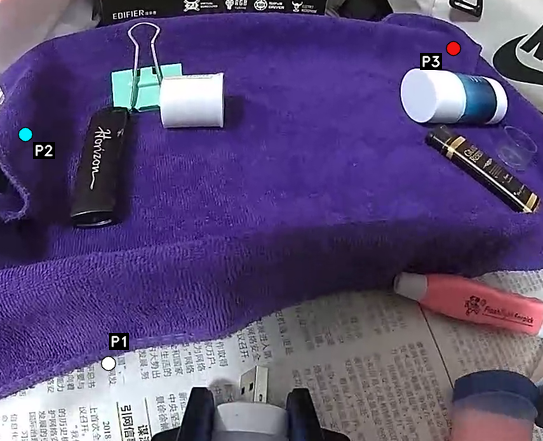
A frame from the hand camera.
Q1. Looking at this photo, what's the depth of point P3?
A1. around 28.4 cm

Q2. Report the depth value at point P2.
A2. around 15.9 cm

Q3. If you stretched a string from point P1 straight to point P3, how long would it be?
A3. around 33.3 cm

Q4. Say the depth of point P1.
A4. around 12.1 cm

